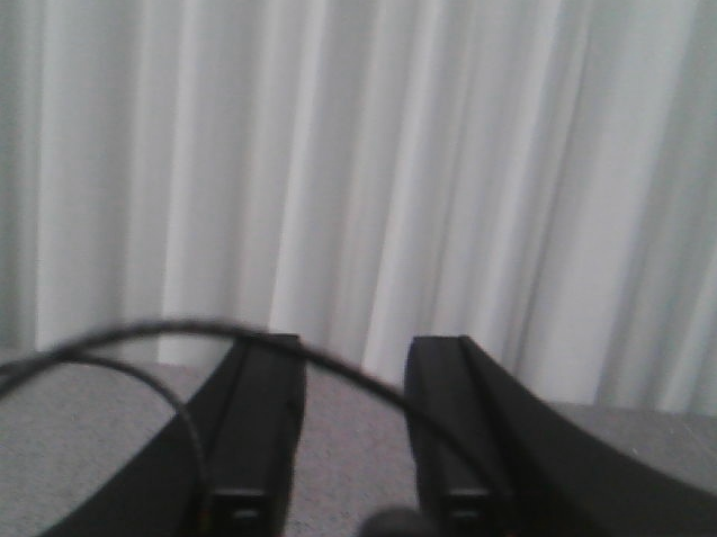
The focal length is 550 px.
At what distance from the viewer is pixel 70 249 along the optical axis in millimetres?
675

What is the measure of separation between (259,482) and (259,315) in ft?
2.149

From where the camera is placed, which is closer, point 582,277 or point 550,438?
point 550,438

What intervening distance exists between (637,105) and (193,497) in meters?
0.679

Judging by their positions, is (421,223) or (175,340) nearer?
(421,223)

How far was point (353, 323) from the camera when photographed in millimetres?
717

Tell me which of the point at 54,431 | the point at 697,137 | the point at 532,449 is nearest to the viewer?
the point at 532,449

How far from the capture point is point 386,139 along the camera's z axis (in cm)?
63.9

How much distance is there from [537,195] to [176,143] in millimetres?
425

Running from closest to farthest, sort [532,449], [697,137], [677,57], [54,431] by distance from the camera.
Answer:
[532,449] → [54,431] → [677,57] → [697,137]

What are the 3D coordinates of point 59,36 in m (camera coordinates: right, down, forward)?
(-0.325, -0.252, 0.593)

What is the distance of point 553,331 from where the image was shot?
28.05 inches

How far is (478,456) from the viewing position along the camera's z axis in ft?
0.270

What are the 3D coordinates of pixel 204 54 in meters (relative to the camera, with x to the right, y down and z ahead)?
(-0.170, -0.236, 0.603)

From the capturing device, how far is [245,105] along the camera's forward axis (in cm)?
63.9

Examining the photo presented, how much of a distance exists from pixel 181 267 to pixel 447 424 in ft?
2.046

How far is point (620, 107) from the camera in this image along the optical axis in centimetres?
62.3

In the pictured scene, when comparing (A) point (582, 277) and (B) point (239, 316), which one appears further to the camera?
(B) point (239, 316)

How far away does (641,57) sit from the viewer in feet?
1.986

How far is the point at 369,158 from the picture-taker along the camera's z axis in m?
0.648

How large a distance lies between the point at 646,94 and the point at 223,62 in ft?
1.563

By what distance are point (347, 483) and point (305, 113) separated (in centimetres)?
38.9

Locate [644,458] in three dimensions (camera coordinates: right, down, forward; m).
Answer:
(0.324, 0.215, 0.640)
